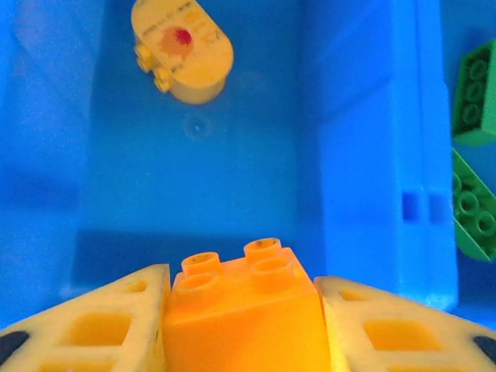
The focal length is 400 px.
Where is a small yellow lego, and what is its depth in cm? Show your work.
Position in the image: (180, 46)
Edge pixels: (147, 72), (210, 18)
Span in pixels = √((210 - 147)² + (72 - 18)²) = 83 px
Physical span ≈ 4.9 cm
Depth = focal length · physical span / span in pixels = 400 · 4.9 / 83 = 23.6 cm
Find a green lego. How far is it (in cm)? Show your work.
Position in the image: (484, 102)
Edge pixels: (479, 145), (493, 40)
Span in pixels = √((493 - 479)² + (145 - 40)²) = 106 px
Physical span ≈ 6.8 cm
Depth = focal length · physical span / span in pixels = 400 · 6.8 / 106 = 25.7 cm
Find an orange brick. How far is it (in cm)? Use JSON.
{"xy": [244, 322], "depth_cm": 7.2}
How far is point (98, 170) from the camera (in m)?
0.229
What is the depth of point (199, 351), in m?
0.071
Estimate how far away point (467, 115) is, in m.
0.260
